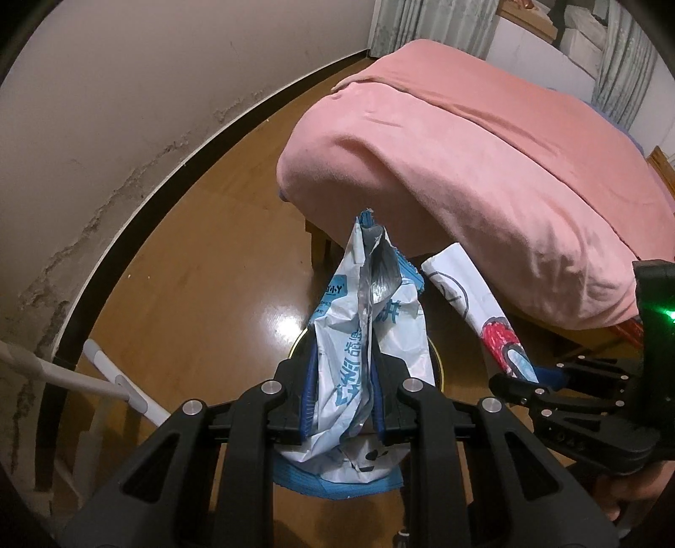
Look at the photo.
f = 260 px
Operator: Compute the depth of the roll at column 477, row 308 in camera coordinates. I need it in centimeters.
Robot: I'd say 17.7cm.
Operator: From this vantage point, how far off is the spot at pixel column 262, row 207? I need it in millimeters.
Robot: That's 784mm.
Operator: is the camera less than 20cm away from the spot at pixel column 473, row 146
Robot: no
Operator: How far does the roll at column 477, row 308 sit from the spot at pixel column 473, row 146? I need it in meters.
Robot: Just about 0.355m.
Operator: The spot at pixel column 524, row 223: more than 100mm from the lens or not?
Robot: yes
